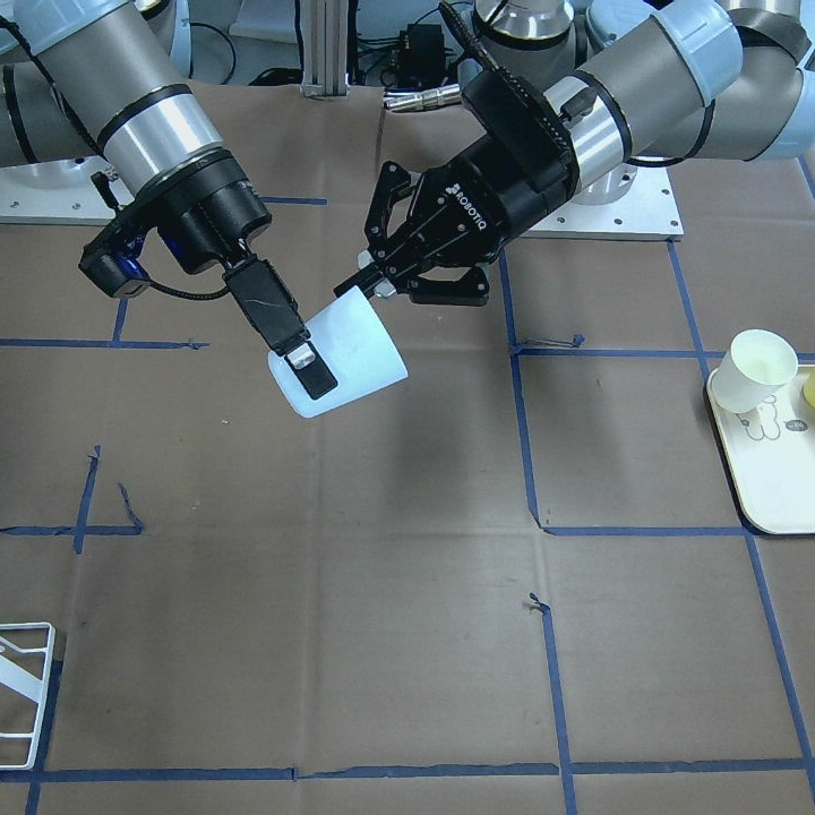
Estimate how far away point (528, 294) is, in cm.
103.2
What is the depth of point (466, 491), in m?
0.885
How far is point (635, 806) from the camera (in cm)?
73.6
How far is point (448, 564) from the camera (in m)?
0.840
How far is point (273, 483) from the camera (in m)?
0.876
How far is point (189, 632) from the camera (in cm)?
79.5
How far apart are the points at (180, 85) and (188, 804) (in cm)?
60.6
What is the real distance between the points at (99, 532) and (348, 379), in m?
0.420
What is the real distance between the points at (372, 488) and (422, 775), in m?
0.297
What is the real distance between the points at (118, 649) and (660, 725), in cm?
53.9
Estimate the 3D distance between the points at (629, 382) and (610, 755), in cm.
43.3
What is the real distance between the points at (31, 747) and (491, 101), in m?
0.683
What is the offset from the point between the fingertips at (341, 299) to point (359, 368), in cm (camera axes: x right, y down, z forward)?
1.4, 5.3, -3.0
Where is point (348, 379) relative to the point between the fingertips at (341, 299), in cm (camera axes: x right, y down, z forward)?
0.6, 6.1, -2.8
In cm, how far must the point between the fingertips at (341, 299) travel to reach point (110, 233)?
16.8
